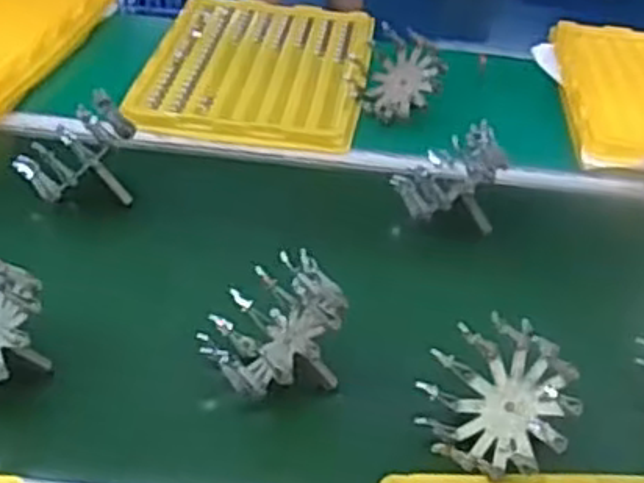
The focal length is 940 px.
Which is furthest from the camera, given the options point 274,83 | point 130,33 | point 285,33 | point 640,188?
point 130,33

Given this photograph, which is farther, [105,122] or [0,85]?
[0,85]

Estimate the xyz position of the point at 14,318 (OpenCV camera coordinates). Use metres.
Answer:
(-0.220, 0.055, 0.680)

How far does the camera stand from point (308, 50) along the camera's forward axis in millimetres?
1228

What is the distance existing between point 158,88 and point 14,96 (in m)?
0.159

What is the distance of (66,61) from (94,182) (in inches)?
14.03

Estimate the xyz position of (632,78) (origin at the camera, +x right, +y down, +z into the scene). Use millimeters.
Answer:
(404, -212, 1215)

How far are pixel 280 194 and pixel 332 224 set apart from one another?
0.195ft

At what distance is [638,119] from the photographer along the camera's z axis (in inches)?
43.18

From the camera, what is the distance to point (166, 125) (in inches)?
40.10

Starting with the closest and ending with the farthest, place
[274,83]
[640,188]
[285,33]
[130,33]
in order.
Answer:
[640,188] → [274,83] → [285,33] → [130,33]

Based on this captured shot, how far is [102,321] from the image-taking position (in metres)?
0.899

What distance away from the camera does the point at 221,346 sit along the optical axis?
0.712 metres

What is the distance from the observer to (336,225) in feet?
3.073

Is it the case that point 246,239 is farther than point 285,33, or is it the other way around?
point 285,33

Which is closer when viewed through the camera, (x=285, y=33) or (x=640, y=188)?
(x=640, y=188)

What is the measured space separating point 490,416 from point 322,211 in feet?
1.069

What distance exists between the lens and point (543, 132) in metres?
1.080

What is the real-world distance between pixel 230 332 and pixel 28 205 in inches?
12.36

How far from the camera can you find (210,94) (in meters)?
1.106

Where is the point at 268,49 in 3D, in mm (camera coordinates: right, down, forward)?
(-69, -248, 1222)

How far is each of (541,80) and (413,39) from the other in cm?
19.9

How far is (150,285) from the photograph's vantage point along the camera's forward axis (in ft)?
2.988
